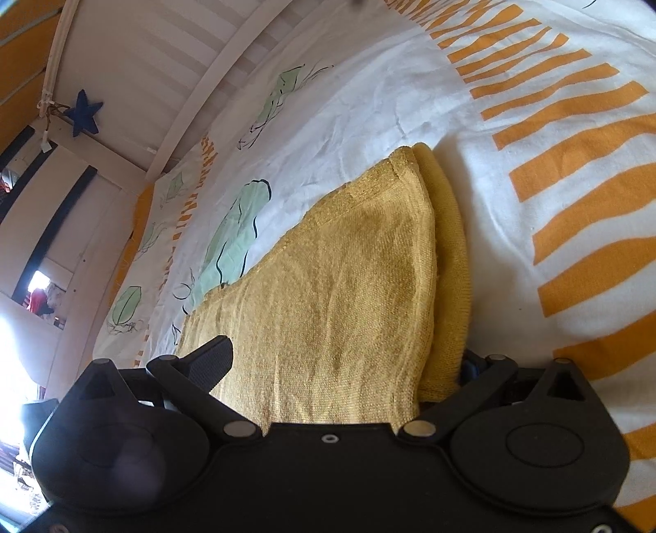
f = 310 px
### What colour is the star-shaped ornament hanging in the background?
The star is dark blue.

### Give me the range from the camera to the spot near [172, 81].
91.7 cm, roughly.

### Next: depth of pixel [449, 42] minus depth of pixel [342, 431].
Approximately 16.0 cm.

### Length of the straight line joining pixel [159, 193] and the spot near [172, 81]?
Roughly 48.6 cm in a straight line.

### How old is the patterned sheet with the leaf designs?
I can't tell the sheet's age from this photo.

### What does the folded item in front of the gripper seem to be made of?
It seems to be made of a soft, woven fabric, like a cloth or towel.

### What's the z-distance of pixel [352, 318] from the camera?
Somewhere near 16.3 cm.

